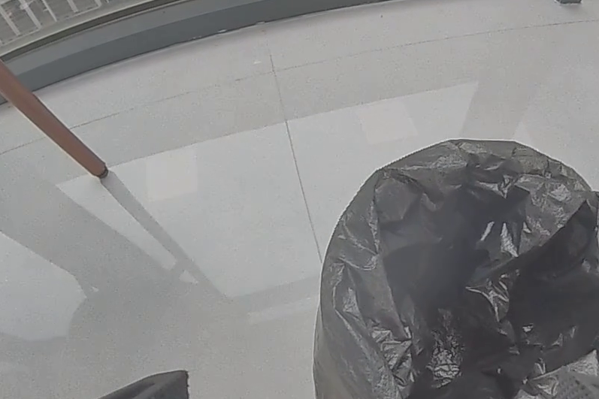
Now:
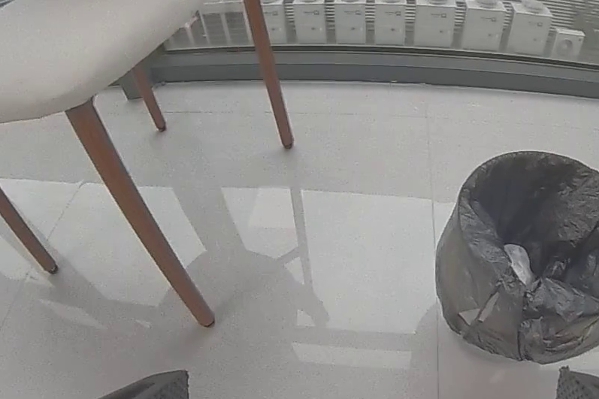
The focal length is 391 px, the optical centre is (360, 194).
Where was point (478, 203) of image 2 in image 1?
[359, 283]
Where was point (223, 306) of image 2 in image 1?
out of view
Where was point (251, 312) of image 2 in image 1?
out of view
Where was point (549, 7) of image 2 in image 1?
out of view
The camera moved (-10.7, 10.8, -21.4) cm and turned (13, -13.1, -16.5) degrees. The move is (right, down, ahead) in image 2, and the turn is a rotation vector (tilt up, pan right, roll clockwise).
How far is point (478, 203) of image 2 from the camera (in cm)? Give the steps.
Same point in image 1: (359, 283)
Lens distortion: small
With the camera's turn undone = (359, 283) rotated by (-13, 13.1, 16.5) degrees = (411, 394)
Parallax in y = 394 - 203 = 191 px
Pixels from centre = 394 - 194 = 200 px
Depth = (focal length * move down - pixels from centre * move ahead) / parallax = (391 * 10.8 - 200 * (-21.4)) / 191 = (4222.8 - (-4280)) / 191 = 8502.8 / 191 = 44.5 cm
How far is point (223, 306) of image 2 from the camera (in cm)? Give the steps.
Same point in image 1: out of view, so can't triangulate
Depth by eye ~ 59.0 cm
